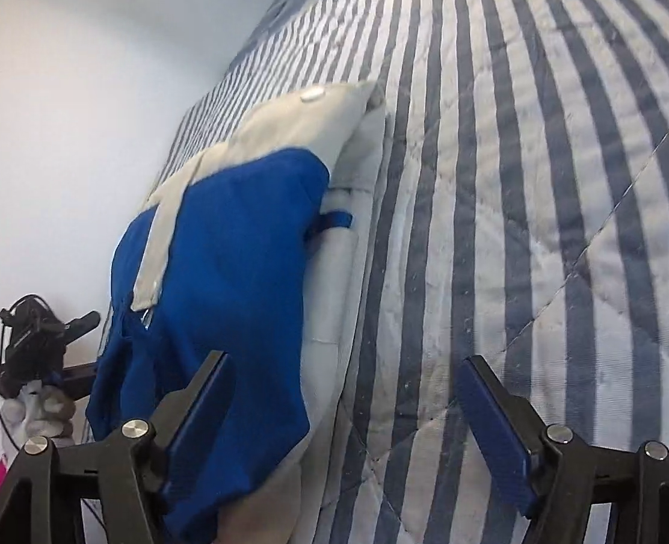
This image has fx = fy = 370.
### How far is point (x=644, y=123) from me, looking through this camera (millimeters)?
97 millimeters.

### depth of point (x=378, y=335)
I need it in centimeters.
The depth is 16.2 centimeters.

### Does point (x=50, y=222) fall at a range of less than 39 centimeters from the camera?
no

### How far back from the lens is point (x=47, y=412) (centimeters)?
32.9 centimeters from the camera.

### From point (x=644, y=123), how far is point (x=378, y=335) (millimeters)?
Just about 145 millimeters.

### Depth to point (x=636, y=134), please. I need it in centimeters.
Its depth is about 9.9 centimeters.

